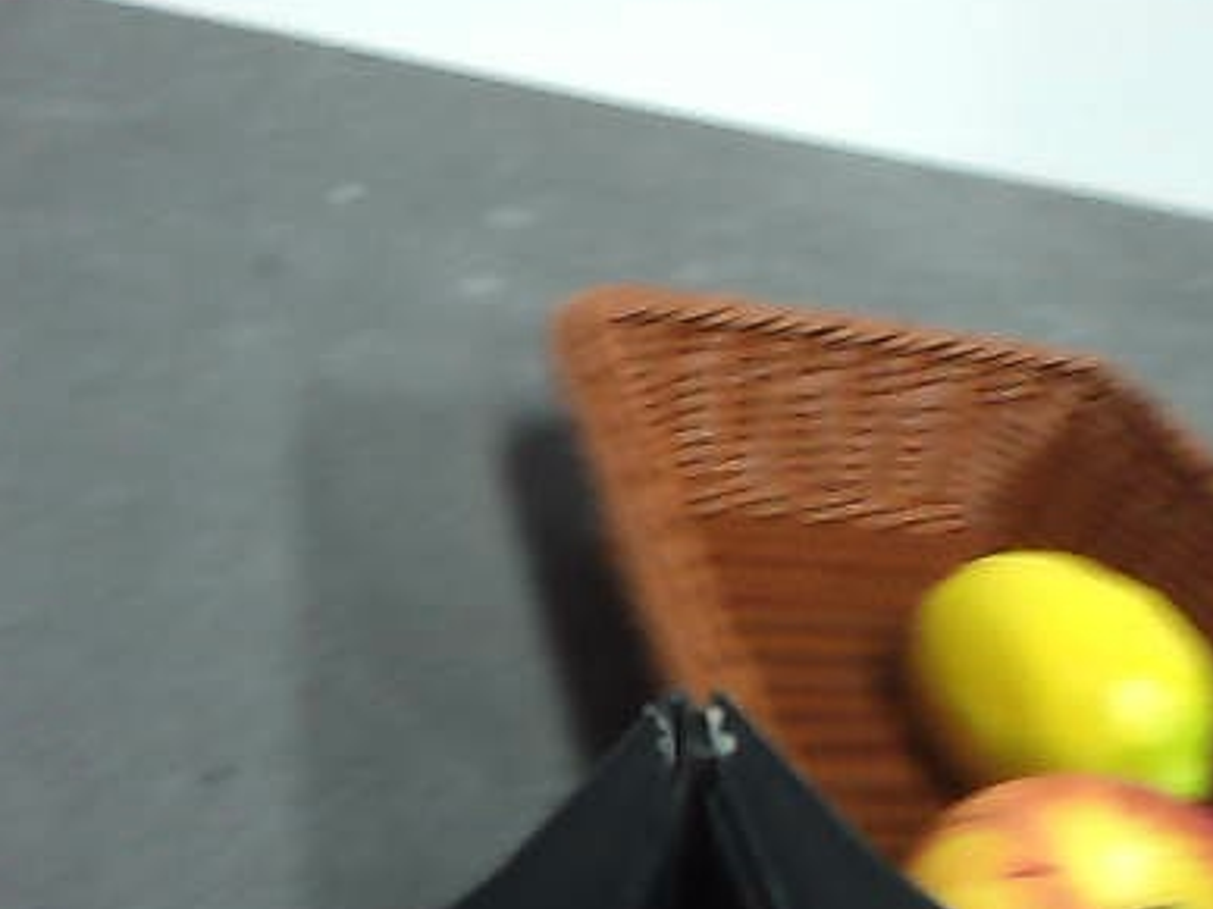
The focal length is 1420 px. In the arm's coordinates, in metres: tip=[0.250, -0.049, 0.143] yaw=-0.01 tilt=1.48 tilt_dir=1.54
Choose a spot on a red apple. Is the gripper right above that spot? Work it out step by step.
Red apple: at (1126, 898)
Going straight down, the gripper lands: below the picture
Gap right in the picture ≈ 0.084 m
Gap up in the picture ≈ 0.061 m
Picture right, in the arm's axes = (cos(yaw), sin(yaw)) = (cos(-0.01), sin(-0.01)) = (1.000, -0.010)
Picture up, in the arm's axes = (-sin(yaw), cos(yaw)) = (0.010, 1.000)
Move = gap right × picture right + gap up × picture up = 0.084 × (1.000, -0.010) + 0.061 × (0.010, 1.000) = (0.085, 0.060) m
Target = tip + move = (0.250, -0.049) + (0.085, 0.060) = (0.335, 0.011) m
Length of the move = √(0.085² + 0.060²) = 0.104 m
Lined up (within 0.02 m)? 0.104 ≥ 0.02, so no
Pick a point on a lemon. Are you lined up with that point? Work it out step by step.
Lemon: at (1067, 672)
Going straight down, the gripper lands: below the picture
Gap right in the picture ≈ 0.102 m
Gap up in the picture ≈ 0.147 m
Picture right, in the arm's axes = (cos(yaw), sin(yaw)) = (cos(-0.01), sin(-0.01)) = (1.000, -0.010)
Picture up, in the arm's axes = (-sin(yaw), cos(yaw)) = (0.010, 1.000)
Move = gap right × picture right + gap up × picture up = 0.102 × (1.000, -0.010) + 0.147 × (0.010, 1.000) = (0.103, 0.146) m
Target = tip + move = (0.250, -0.049) + (0.103, 0.146) = (0.353, 0.097) m
Length of the move = √(0.103² + 0.146²) = 0.179 m
Lined up (within 0.02 m)? 0.179 ≥ 0.02, so no
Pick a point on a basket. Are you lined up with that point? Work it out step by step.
Basket: at (835, 456)
Going straight down, the gripper lands: below the picture
Gap right in the picture ≈ 0.069 m
Gap up in the picture ≈ 0.280 m
Picture right, in the arm's axes = (cos(yaw), sin(yaw)) = (cos(-0.01), sin(-0.01)) = (1.000, -0.010)
Picture up, in the arm's axes = (-sin(yaw), cos(yaw)) = (0.010, 1.000)
Move = gap right × picture right + gap up × picture up = 0.069 × (1.000, -0.010) + 0.280 × (0.010, 1.000) = (0.072, 0.279) m
Target = tip + move = (0.250, -0.049) + (0.072, 0.279) = (0.322, 0.230) m
Length of the move = √(0.072² + 0.279²) = 0.288 m
Lined up (within 0.02 m)? 0.288 ≥ 0.02, so no
